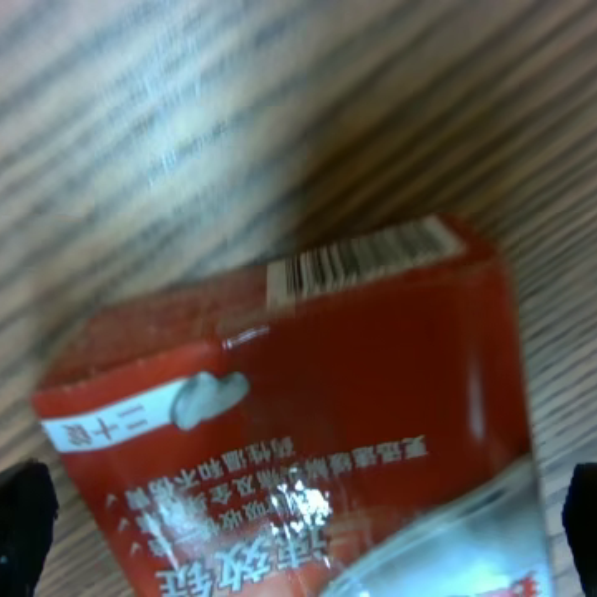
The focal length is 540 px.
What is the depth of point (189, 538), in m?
0.09
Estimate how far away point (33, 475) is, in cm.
9.0
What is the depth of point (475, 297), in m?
0.07
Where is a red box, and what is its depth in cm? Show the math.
Location: (279, 405)
Edges: (65, 463), (525, 400)
Size in pixels = √((525 − 65)² + (463 − 400)²) = 464 px
Physical size ≈ 6.9 cm
Depth = focal length × physical size / size in pixels = 540 × 6.9 / 464 = 8.0 cm
